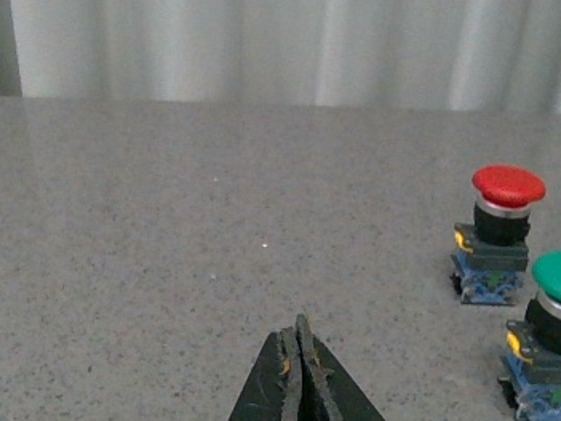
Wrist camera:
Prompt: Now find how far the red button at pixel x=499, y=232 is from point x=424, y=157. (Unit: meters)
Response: 0.228m

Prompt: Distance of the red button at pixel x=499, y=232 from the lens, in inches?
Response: 14.3in

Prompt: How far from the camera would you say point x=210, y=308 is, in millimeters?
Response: 366mm

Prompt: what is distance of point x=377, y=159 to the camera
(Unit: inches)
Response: 22.6in

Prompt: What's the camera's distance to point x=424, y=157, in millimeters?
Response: 584mm

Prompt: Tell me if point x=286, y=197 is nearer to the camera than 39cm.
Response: no

